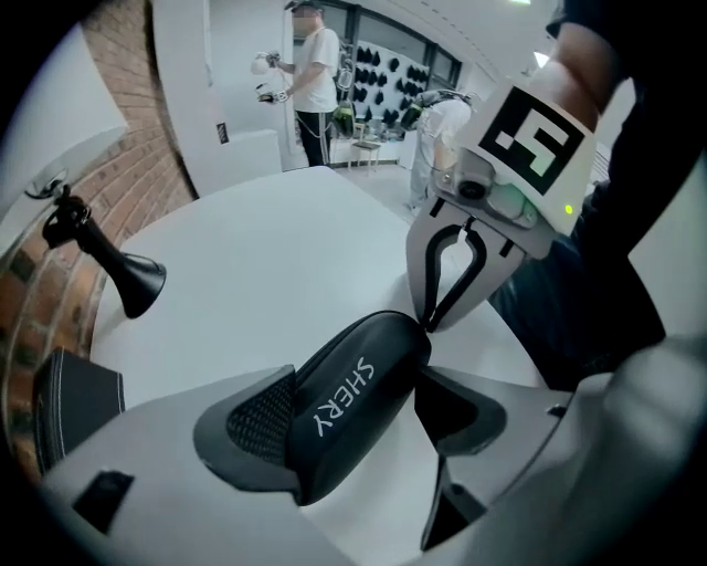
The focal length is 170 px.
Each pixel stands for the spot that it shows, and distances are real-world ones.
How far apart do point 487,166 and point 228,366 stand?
0.259m

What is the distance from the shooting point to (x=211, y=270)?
0.608ft

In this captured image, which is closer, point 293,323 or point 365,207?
point 293,323

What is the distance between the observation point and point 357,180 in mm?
2103

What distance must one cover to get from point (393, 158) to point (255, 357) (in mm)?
3555

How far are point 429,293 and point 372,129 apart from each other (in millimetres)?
3196

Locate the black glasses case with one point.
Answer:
(338, 404)

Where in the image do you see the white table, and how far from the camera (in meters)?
(287,243), 0.222 meters

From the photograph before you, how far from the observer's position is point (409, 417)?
12.1 centimetres

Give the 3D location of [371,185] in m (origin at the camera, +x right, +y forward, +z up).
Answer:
(0.251, 2.068, 1.349)

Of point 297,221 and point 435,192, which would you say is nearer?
point 435,192

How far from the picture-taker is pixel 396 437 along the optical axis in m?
0.111

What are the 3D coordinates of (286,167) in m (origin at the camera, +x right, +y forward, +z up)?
(-0.891, 1.891, 1.571)

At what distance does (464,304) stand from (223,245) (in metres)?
0.307

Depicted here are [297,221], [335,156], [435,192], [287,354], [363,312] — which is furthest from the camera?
[335,156]

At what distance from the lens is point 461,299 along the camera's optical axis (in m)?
0.123

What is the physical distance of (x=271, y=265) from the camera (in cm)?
19.8

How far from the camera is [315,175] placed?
0.364 meters

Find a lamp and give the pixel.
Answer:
[127,282]

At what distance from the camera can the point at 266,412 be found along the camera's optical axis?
2.70 inches
